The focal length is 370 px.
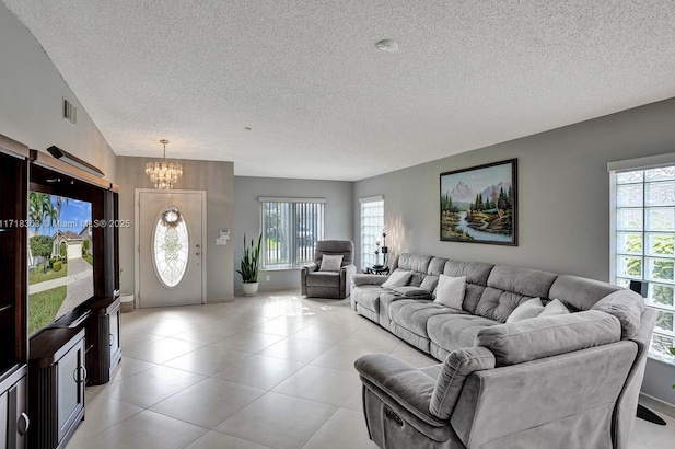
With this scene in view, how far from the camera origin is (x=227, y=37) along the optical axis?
6.89ft

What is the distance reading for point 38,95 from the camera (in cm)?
230

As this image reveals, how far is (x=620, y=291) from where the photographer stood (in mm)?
2603

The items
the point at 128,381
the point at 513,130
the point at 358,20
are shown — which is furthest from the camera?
the point at 513,130

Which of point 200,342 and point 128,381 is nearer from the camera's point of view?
point 128,381

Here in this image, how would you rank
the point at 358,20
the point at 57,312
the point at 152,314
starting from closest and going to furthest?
the point at 358,20
the point at 57,312
the point at 152,314

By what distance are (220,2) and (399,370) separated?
220 centimetres

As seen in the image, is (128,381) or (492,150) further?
(492,150)

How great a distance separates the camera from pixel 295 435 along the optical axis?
2.52 meters

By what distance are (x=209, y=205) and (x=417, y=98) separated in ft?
15.0

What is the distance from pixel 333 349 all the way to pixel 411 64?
314cm

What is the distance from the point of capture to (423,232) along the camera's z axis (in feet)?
20.2

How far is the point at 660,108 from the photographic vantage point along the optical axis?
303 cm

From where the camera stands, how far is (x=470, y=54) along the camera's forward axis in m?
2.27

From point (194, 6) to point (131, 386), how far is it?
3.11 m

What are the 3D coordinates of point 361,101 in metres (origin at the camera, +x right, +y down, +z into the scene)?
(0.21, -1.06, 3.17)

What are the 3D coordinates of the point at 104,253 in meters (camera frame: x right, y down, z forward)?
(-2.23, 0.28, 3.53)

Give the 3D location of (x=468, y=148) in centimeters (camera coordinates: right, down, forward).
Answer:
(179, -104, 498)

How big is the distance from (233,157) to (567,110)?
4.58 meters

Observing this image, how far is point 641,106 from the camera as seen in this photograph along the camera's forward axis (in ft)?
10.3

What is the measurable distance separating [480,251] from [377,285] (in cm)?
181

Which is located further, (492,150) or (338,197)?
(338,197)

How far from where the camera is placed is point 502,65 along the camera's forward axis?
7.94ft
